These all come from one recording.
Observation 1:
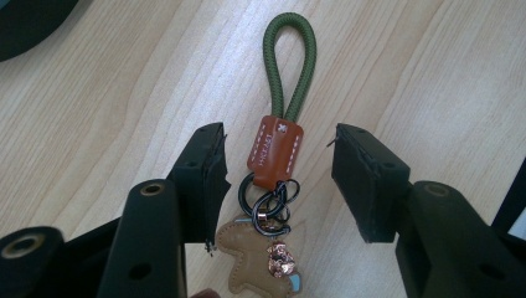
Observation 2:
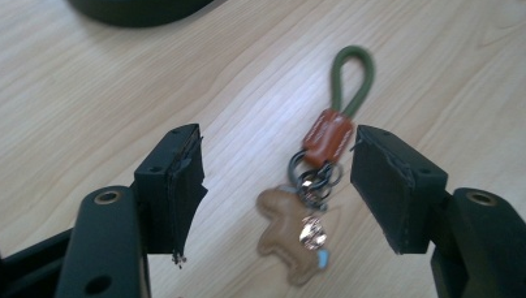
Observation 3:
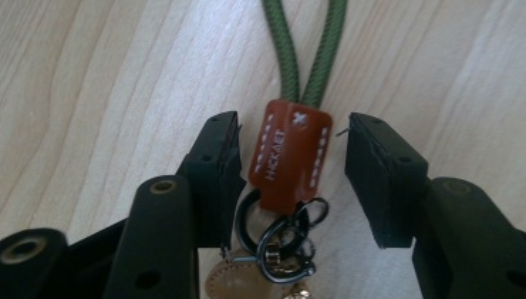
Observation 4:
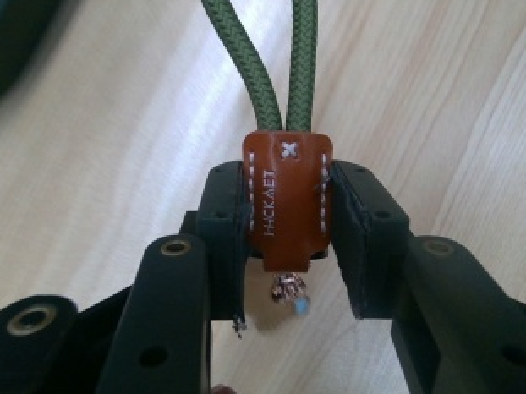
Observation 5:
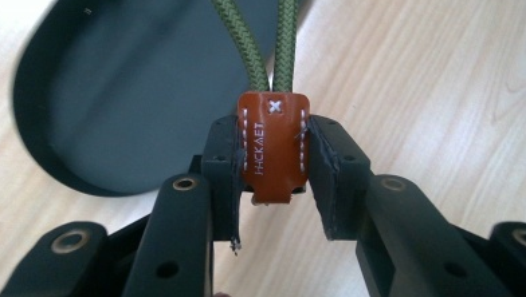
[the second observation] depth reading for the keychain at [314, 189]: 0.176 metres.
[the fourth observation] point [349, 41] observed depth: 0.166 metres.
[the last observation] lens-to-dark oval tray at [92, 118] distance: 0.232 metres.
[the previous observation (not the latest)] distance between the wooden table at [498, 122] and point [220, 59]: 0.129 metres.
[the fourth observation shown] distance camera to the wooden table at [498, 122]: 0.166 metres.
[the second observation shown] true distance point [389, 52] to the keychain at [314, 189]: 0.131 metres.
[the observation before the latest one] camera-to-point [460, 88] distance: 0.166 metres.
